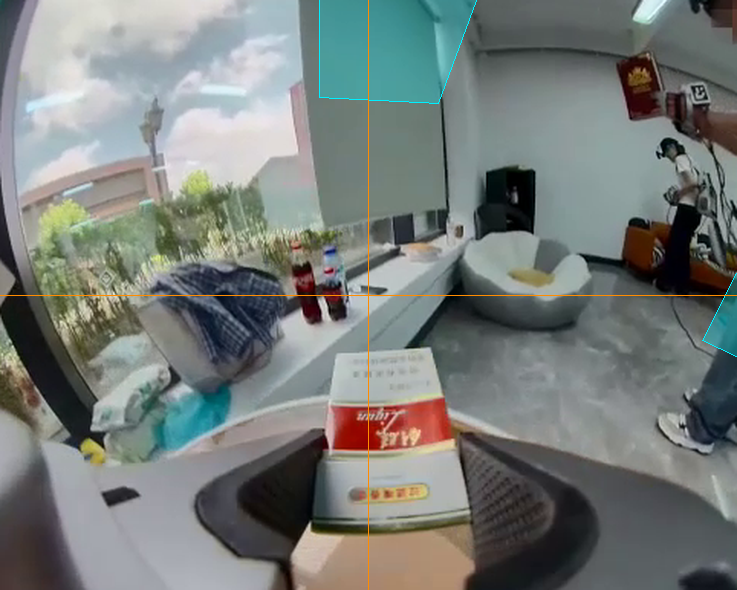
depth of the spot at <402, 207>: 1.30 meters.
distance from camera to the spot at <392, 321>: 0.87 meters.
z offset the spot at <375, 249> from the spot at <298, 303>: 0.57 meters.
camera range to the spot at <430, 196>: 1.68 meters.
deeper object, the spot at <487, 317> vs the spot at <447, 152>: The spot at <447, 152>.
